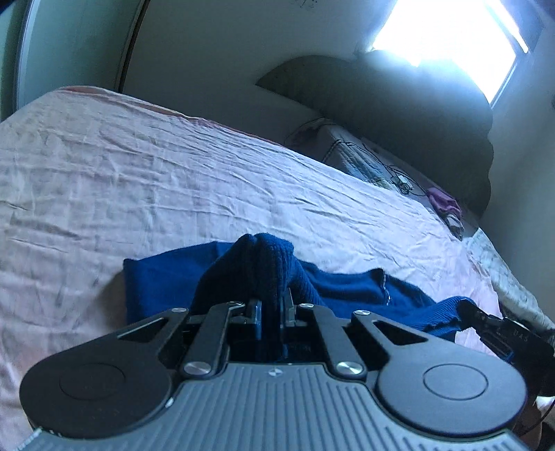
depth at the spot at pixel x=372, y=139: 1.370 metres
the spot at pixel x=168, y=54 distance to camera: 1.020 metres
nearest to cam (the spot at pixel x=153, y=109|the spot at pixel x=408, y=350): the spot at pixel x=408, y=350
more distant of the spot at pixel x=102, y=51 / the spot at pixel x=169, y=287: the spot at pixel x=102, y=51
the spot at pixel x=86, y=273 distance from lens: 0.186 metres
the spot at pixel x=86, y=273 distance from the spot at pixel x=408, y=350: 0.242 metres
